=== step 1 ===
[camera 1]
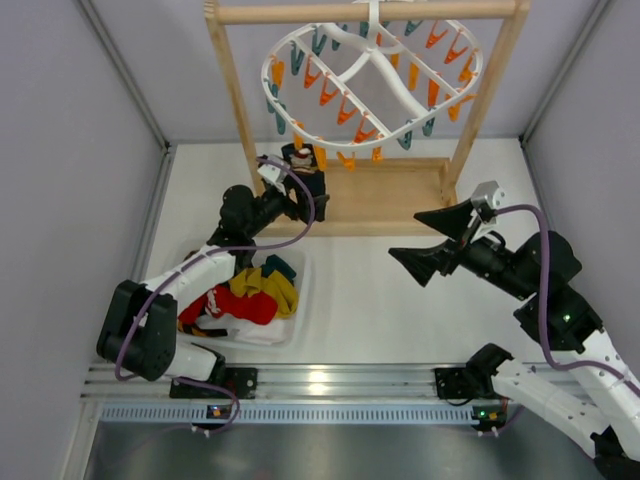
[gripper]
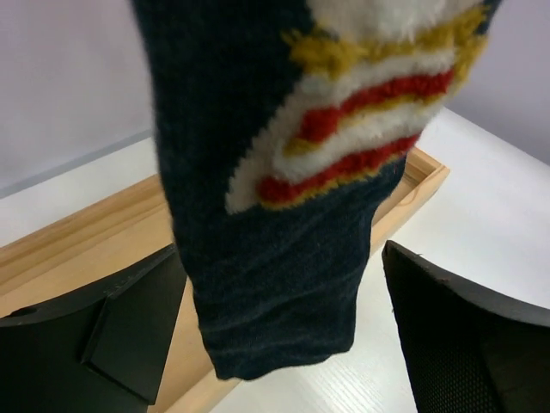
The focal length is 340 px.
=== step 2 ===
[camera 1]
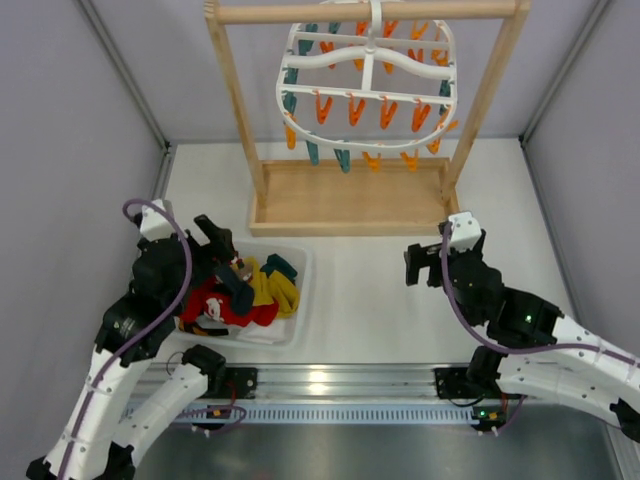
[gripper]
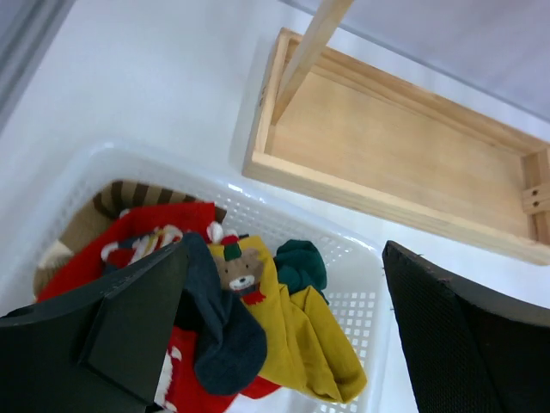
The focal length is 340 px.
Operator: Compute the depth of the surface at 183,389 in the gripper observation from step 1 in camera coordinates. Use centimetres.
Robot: Approximately 30.2 cm
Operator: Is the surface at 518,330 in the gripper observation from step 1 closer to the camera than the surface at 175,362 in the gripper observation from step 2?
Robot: Yep
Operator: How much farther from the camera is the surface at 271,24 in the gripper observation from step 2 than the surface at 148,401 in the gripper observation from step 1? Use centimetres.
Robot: 46.5 cm
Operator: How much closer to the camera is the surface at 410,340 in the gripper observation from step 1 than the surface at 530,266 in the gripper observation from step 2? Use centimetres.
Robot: 47.9 cm
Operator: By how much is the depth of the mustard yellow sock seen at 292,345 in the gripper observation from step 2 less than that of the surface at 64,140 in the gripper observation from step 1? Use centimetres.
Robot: 14.1 cm
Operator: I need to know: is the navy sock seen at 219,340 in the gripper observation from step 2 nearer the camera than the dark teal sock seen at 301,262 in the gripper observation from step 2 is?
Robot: Yep
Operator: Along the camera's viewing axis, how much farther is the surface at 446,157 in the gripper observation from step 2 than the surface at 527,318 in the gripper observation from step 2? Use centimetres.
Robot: Approximately 53.5 cm
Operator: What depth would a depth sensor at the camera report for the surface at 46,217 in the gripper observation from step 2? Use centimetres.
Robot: Approximately 27.8 cm
